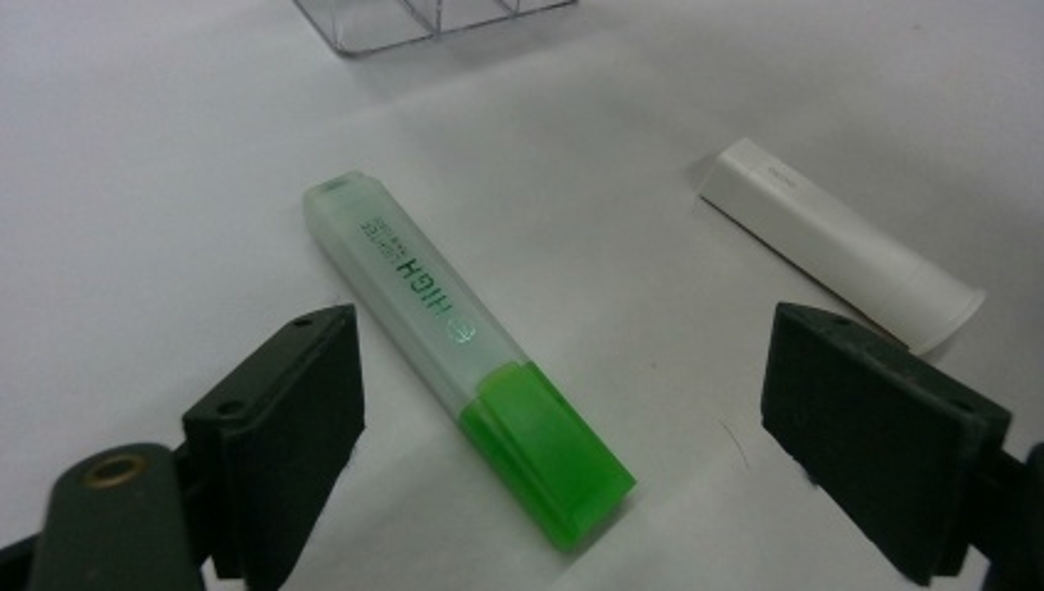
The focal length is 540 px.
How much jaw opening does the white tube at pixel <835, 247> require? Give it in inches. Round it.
1 in.

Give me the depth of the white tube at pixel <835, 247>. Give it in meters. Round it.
0.17 m.

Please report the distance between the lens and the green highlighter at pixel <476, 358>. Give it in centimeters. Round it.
13 cm.

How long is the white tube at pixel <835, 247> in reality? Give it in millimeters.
102 mm.

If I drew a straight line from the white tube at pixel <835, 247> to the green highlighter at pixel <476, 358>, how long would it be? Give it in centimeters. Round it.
12 cm.

